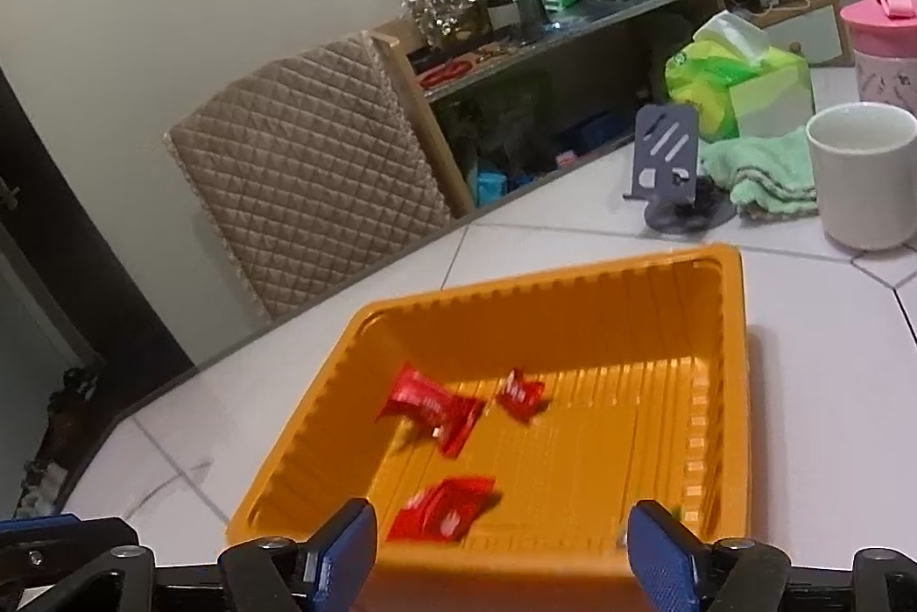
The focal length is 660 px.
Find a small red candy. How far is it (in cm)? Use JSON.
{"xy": [447, 416], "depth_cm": 42.3}
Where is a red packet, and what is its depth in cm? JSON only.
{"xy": [442, 510], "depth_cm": 36.0}
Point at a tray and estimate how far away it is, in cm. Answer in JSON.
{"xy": [637, 348], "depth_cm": 41.6}
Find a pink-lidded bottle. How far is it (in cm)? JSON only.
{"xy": [895, 24], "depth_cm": 37.8}
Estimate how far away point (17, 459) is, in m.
2.13
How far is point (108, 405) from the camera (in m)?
2.42
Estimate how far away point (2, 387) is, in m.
2.18
